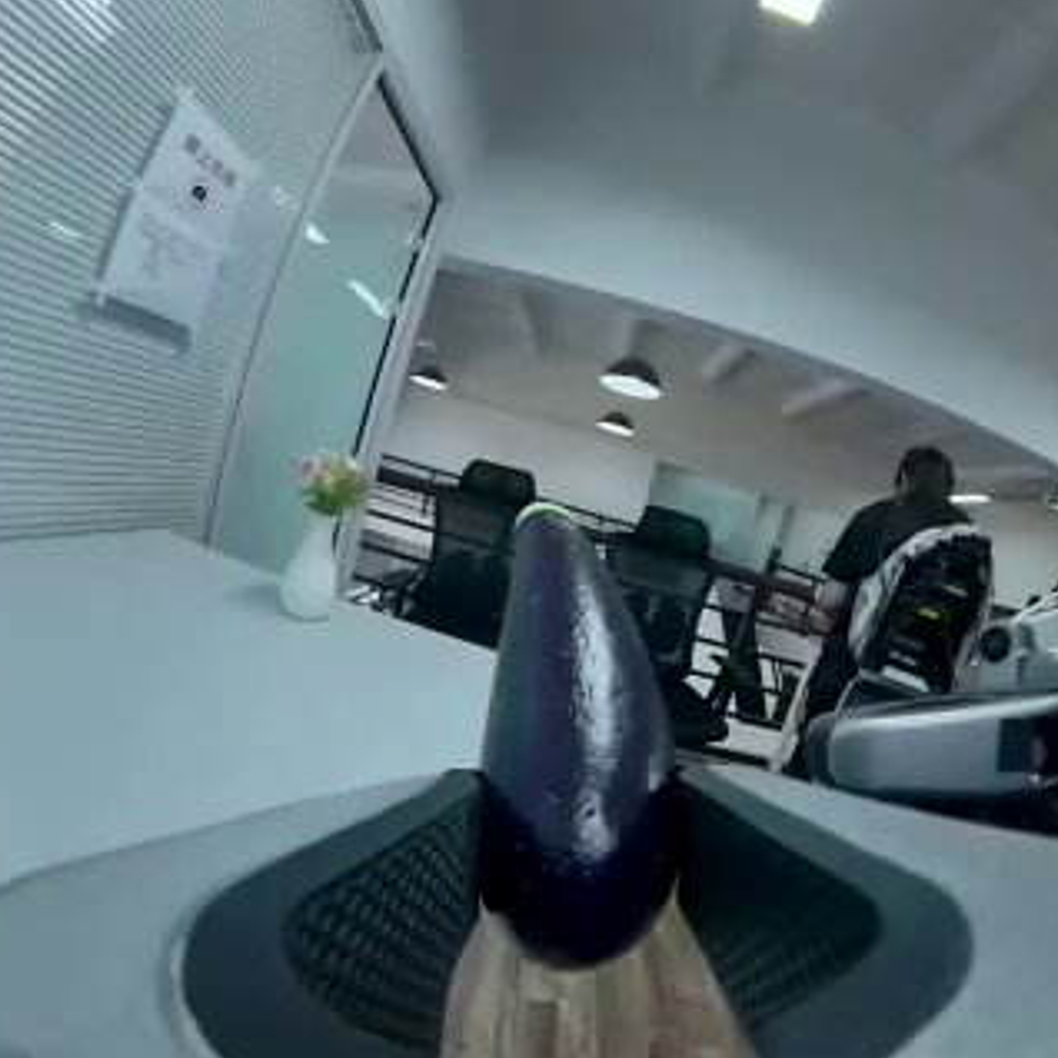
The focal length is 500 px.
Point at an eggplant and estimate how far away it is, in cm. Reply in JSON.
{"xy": [573, 746], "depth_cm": 9.6}
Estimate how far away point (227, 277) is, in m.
1.100
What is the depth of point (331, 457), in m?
0.858
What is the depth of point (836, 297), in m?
2.565
